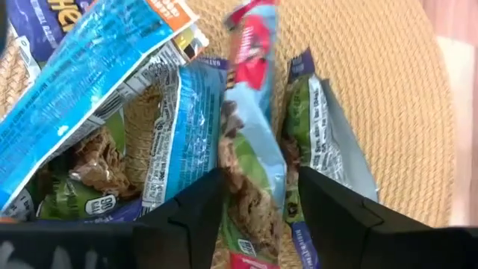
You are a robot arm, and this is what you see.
Prompt: If the blue-and-white bar at pixel x=183, y=134 tows the green-fronted bar at pixel x=317, y=128 behind it, which way is the pair heading in the image, right or left?
Response: left

Prompt: After a quarter turn to the right, which edge would the green-fronted bar at pixel x=317, y=128 be closer to, the top or bottom?
Response: bottom

